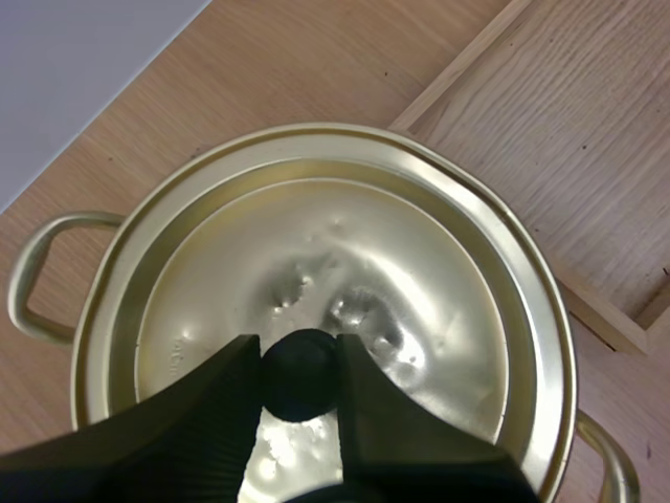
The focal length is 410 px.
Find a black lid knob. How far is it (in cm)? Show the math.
Pixel: (299, 375)
Opposite edges: (299, 330), (299, 422)
Size in the image = 422 - 330 = 92 px
Actual size ≈ 2.7 cm
Depth = focal length · actual size / size in the image = 410 · 2.7 / 92 = 12.0 cm
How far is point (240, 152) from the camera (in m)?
0.144
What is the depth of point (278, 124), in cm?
23.8
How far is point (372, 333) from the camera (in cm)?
13.8
